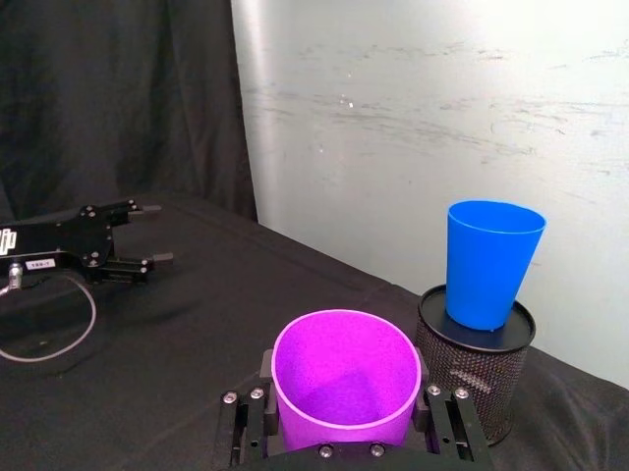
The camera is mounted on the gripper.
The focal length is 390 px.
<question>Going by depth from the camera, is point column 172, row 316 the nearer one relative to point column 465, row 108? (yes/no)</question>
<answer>yes</answer>
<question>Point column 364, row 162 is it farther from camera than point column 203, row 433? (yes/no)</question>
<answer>yes</answer>
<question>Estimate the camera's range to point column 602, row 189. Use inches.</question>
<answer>21.8 inches</answer>
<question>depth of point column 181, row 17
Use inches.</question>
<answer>32.1 inches</answer>
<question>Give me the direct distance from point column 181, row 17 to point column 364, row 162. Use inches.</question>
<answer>19.6 inches</answer>
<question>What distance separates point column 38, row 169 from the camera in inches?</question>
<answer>29.1 inches</answer>
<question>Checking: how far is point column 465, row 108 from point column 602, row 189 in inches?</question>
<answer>9.5 inches</answer>
